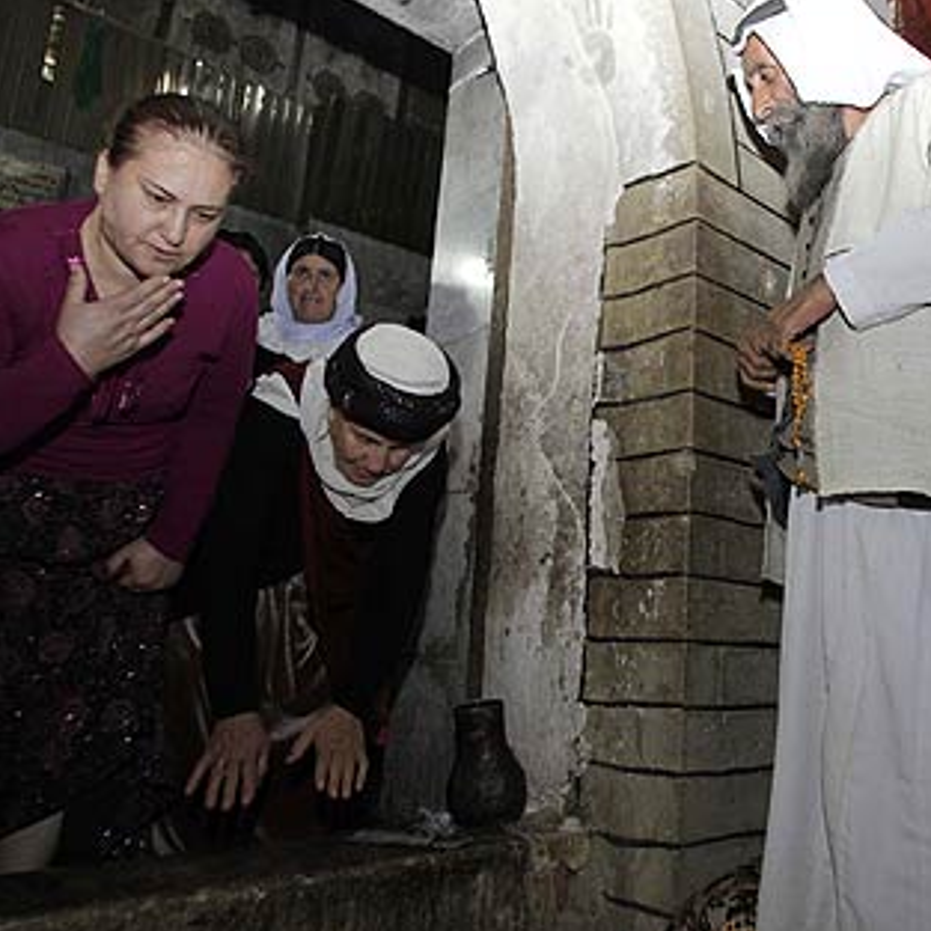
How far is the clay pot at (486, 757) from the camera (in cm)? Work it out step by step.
Edge pixels: (487, 698), (486, 830)
Real size ~ 33.6 cm
Apparent size = sqrt((487 - 486)**2 + (830 - 698)**2) = 132 px
Focal length ~ 880 px
Depth = focal length * real size / apparent size = 880 * 33.6 / 132 = 224.0 cm
